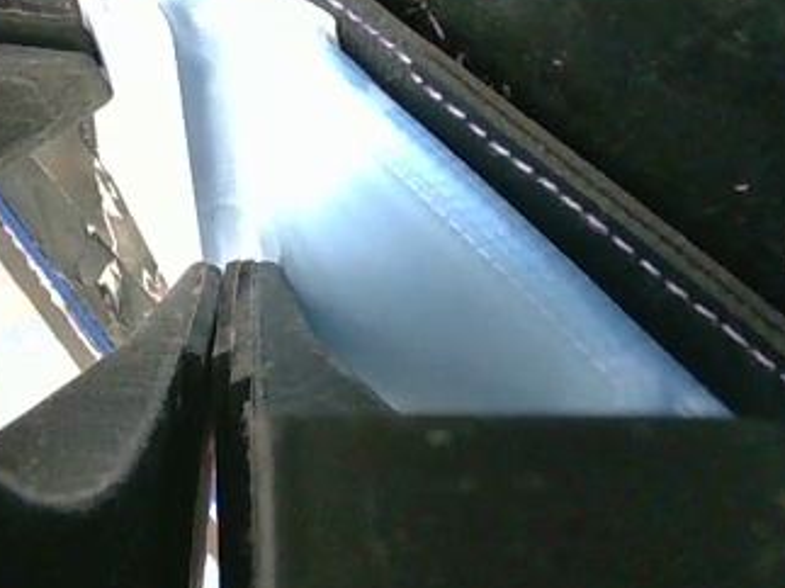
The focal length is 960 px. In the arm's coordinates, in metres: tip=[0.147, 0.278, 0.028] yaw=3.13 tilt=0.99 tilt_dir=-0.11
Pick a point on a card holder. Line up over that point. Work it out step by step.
Card holder: pixel (470, 268)
Going straight down, the gripper lands at: (304, 233)
Gap right in the image: about 0.040 m
Gap up in the image: about 0.037 m (measured parallel to the ground, though from here the point appears below the landing spot)
Image right, in the arm's axes = (cos(yaw), sin(yaw)) = (cos(3.13), sin(3.13)) = (-1.000, 0.012)
Image up, in the arm's axes = (-sin(yaw), cos(yaw)) = (-0.012, -1.000)
Move = gap right * image right + gap up * image up = 0.040 * (-1.000, 0.012) + 0.037 * (-0.012, -1.000) = (-0.040, -0.037) m
Target = tip + move = (0.147, 0.278) + (-0.040, -0.037) = (0.107, 0.241) m
Distance to move = sqrt((-0.040)^2 + (-0.037)^2) = 0.054 m
Lined up before moving (within 0.02 m)? 0.054 >= 0.02, so no
